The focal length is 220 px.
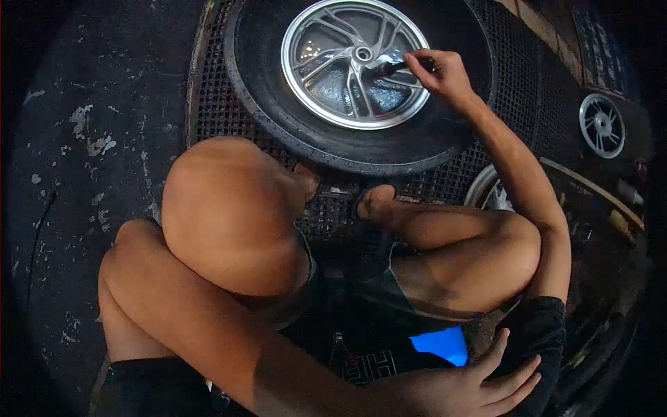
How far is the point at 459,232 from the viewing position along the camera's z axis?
29.3cm

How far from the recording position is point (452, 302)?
0.235 metres

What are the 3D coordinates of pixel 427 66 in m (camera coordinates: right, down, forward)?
(0.143, -0.220, 0.253)

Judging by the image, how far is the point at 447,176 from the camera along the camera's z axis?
2.155 ft

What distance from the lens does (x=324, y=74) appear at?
1.560 ft

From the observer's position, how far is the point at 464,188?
0.674 metres

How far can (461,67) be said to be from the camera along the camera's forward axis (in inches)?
9.20

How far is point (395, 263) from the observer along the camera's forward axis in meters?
0.352

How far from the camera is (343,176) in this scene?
0.673 metres

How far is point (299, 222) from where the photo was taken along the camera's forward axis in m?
0.683
